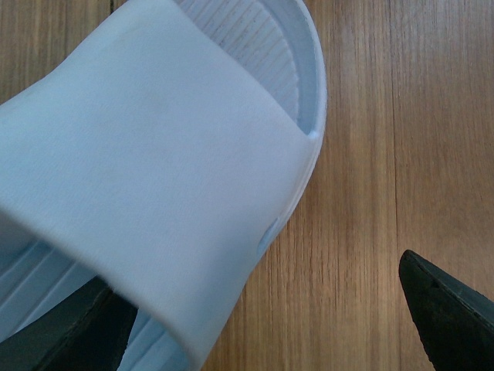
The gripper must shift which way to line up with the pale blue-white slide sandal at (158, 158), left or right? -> Left.
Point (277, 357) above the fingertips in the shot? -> No.
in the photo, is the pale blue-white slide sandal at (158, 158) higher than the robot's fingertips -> Yes.
